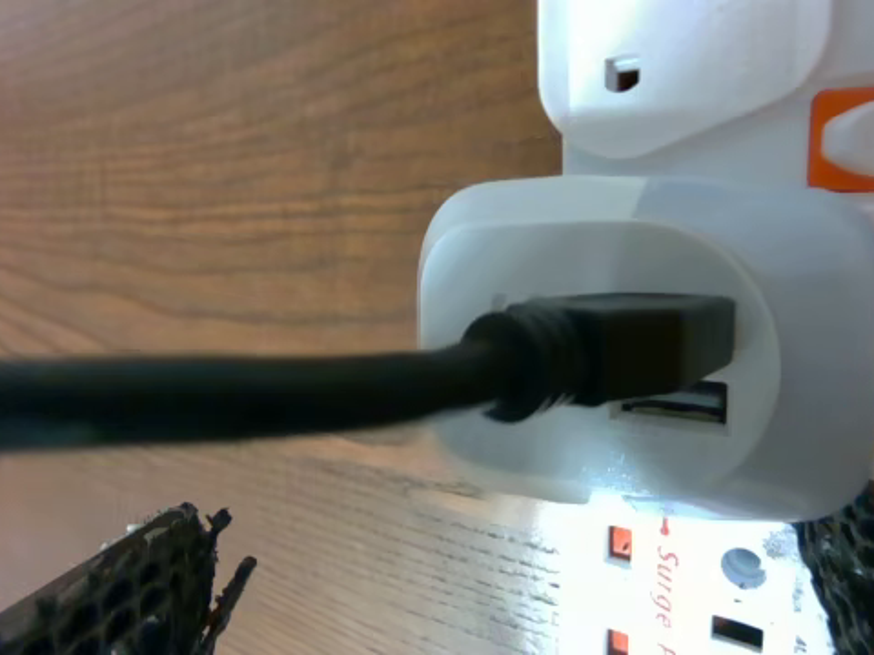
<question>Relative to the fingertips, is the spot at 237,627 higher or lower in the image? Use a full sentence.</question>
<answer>The spot at 237,627 is lower in the image.</answer>
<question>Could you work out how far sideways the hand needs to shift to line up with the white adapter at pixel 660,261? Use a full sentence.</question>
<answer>The lateral move that lines the hand up with the white adapter at pixel 660,261 is 0.9 inches to the right.</answer>
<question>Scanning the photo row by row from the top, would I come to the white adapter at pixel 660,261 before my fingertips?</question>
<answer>Yes.</answer>
